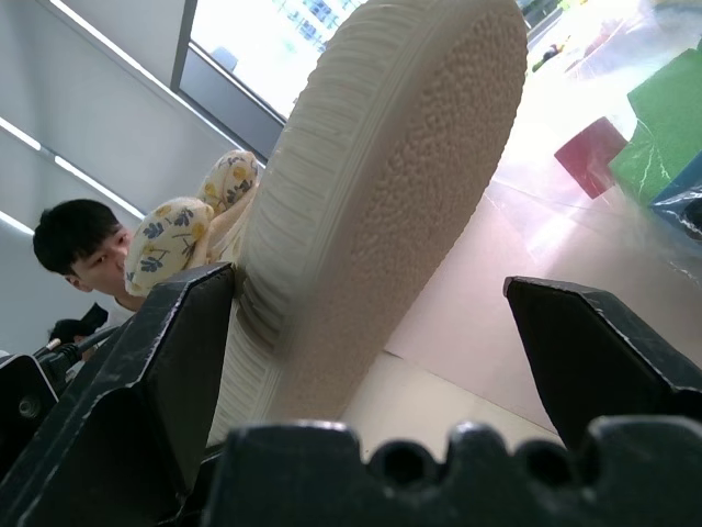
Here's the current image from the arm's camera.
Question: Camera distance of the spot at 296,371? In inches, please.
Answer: 4.0in

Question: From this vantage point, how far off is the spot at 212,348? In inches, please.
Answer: 3.2in

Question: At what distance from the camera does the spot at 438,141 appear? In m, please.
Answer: 0.093m

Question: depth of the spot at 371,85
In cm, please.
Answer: 7.8cm

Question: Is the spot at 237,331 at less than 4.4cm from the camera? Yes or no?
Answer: no

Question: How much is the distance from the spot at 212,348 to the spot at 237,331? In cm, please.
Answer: 1.7cm

